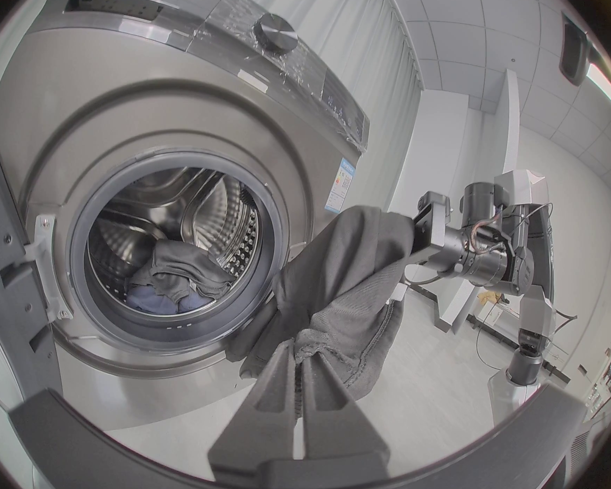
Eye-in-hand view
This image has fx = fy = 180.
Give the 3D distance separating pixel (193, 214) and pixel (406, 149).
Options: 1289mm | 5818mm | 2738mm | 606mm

2738mm

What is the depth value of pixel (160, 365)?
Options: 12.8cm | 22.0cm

22.0cm

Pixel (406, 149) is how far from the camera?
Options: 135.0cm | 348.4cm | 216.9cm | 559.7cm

216.9cm

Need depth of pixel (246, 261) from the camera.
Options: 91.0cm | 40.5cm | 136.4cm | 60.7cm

40.5cm

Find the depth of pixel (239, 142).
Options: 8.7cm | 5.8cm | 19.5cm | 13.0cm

19.5cm

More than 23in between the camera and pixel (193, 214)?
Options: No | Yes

No

